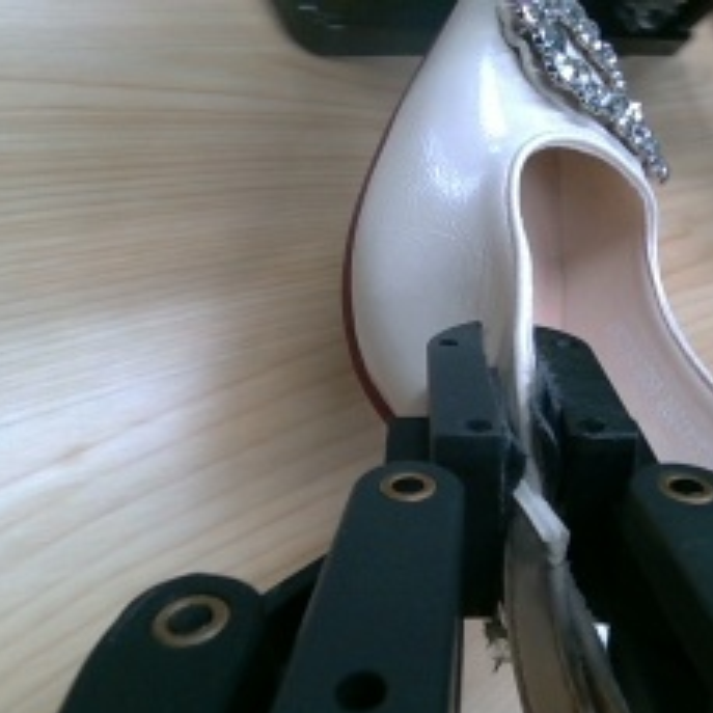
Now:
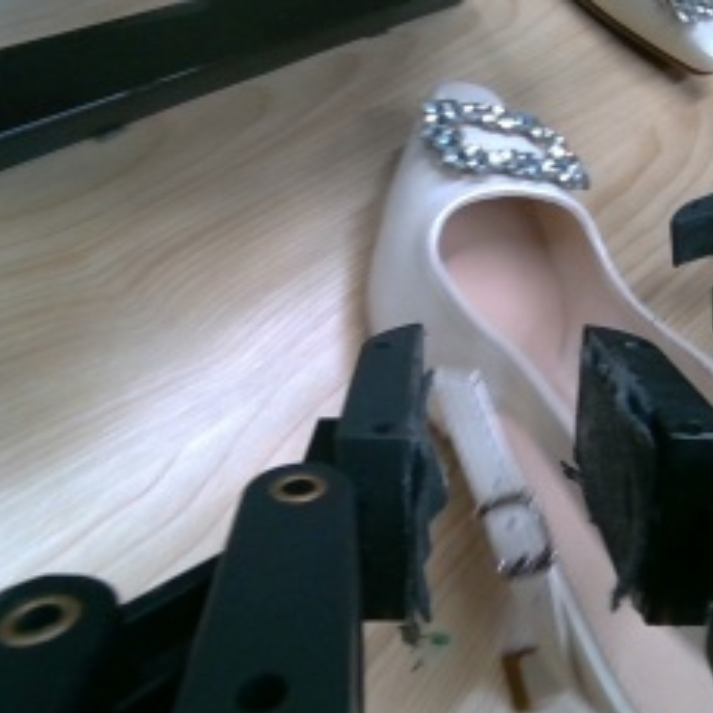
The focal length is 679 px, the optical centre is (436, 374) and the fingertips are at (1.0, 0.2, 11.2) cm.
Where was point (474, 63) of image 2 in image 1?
[675, 103]
